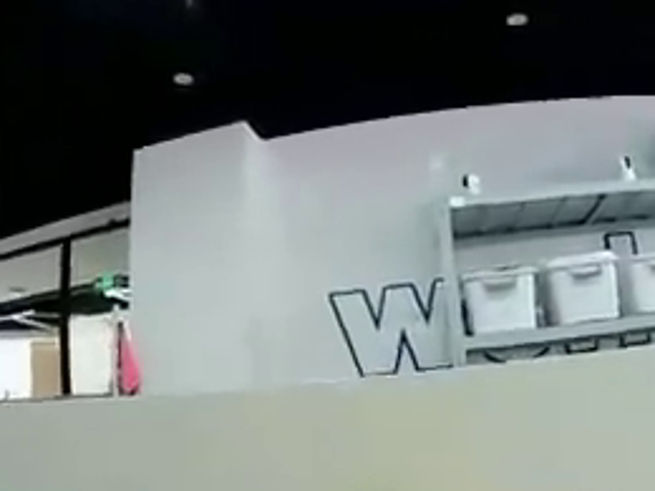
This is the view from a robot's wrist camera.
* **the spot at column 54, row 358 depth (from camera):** 3.56 meters.
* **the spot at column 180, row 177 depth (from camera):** 2.91 meters.
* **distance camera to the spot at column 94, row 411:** 0.14 meters.
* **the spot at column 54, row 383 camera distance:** 3.52 meters.
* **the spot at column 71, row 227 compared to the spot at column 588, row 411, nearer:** The spot at column 588, row 411.
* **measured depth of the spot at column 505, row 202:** 2.11 meters.
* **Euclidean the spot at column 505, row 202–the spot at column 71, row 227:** 3.04 meters.
